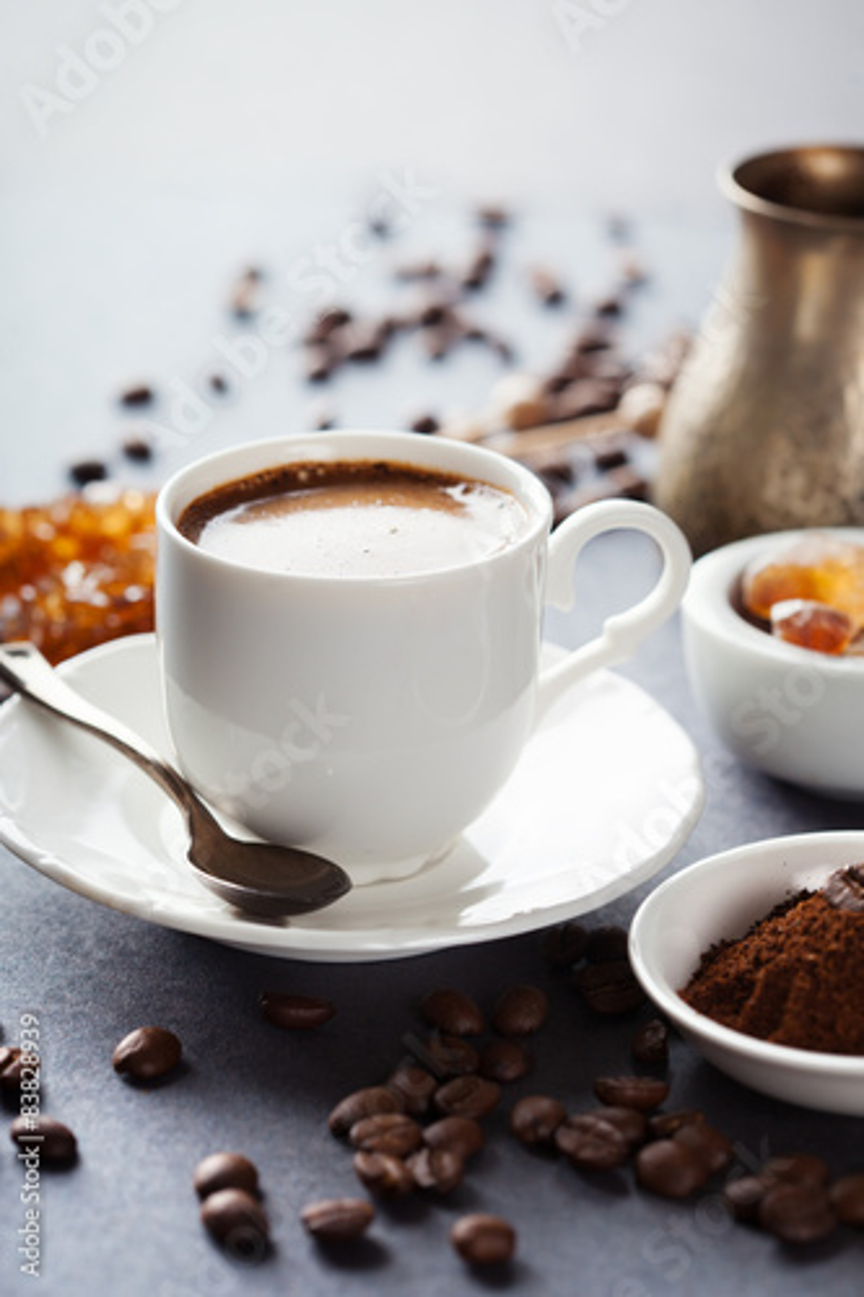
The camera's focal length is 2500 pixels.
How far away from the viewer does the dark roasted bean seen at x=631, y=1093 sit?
37.2 cm
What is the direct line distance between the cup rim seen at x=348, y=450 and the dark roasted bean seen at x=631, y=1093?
12.5 cm
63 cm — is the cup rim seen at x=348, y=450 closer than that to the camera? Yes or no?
Yes
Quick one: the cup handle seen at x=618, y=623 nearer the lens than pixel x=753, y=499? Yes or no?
Yes
